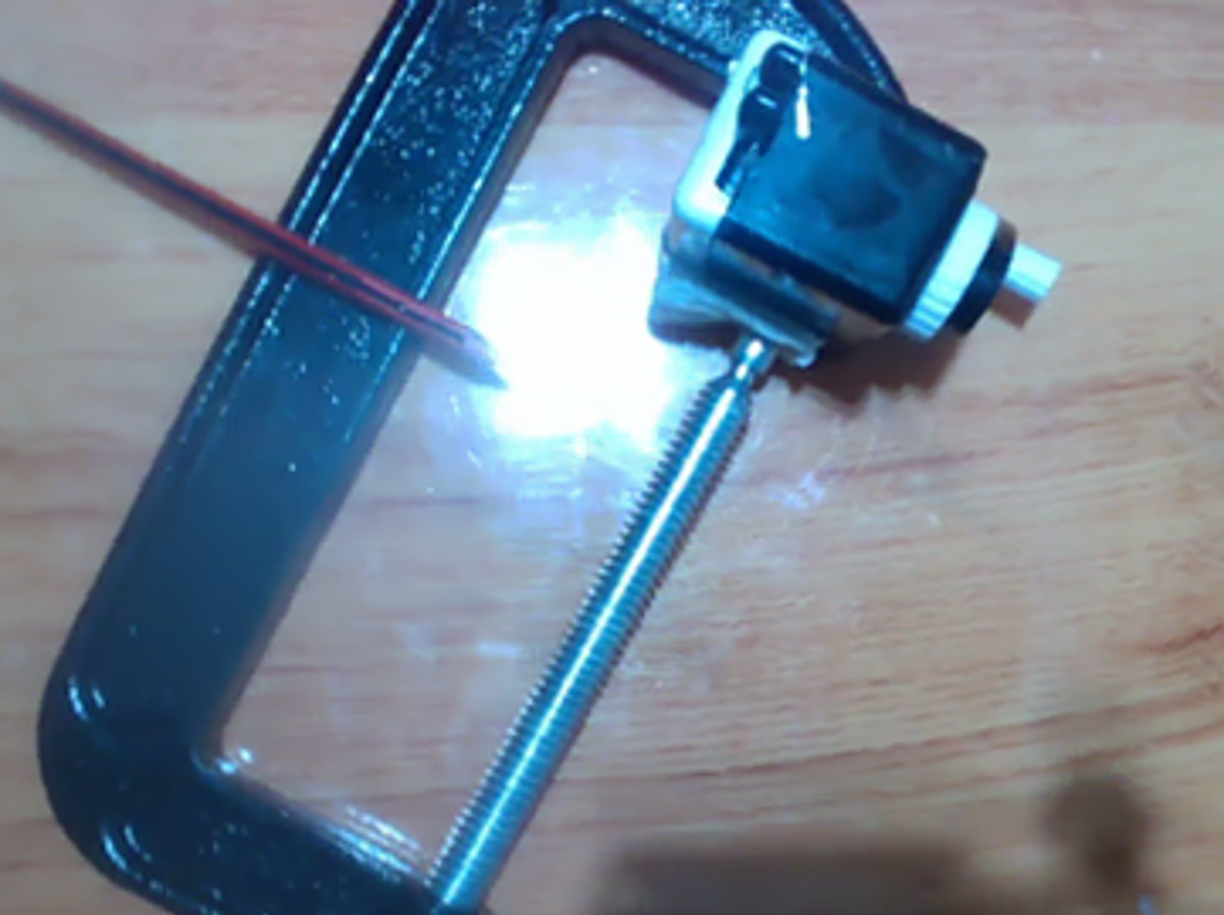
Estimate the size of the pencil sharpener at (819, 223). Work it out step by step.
True size ≈ 7.5 cm
Edge pixels: (691, 166), (991, 300)
Size in the image = √((991 - 691)² + (300 - 166)²) = 329 px
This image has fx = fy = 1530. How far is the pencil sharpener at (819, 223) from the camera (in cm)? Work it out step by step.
Distance = focal length × true size / size in the image = 1530 × 7.5 / 329 = 34.9 cm
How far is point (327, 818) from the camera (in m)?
0.419
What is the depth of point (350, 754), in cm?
41.9
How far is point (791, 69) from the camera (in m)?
0.323
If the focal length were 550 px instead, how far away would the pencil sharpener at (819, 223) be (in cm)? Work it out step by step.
Distance = focal length × true size / size in the image = 550 × 7.5 / 329 = 12.5 cm
